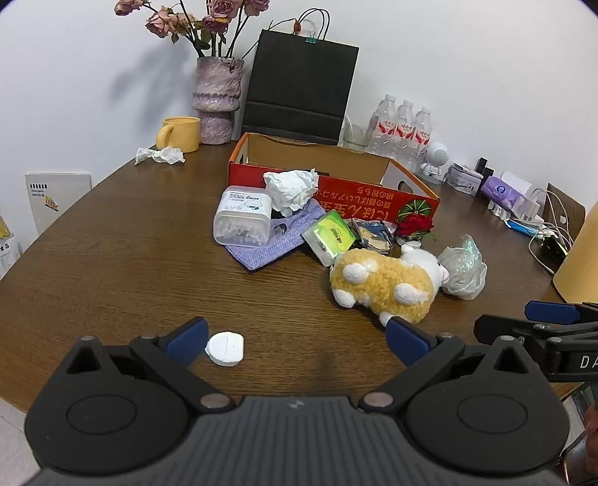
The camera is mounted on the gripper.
A shout from the camera bounces off each object. Which of the green packet at column 329, row 236 or the small white cap at column 225, row 348 sends its echo back quicker?
A: the small white cap B: the green packet
Answer: A
After rotating this photo by 360 degrees, is the yellow mug at column 179, row 134 to the right or left of the green packet at column 329, row 236?
A: right B: left
Answer: B
Suppose a depth sensor read the green packet at column 329, row 236 as exactly as far away as the small white cap at column 225, row 348, and the reading for the small white cap at column 225, row 348 was accurate. Was the reading for the green packet at column 329, row 236 too high or too low?
A: too high B: too low
Answer: B
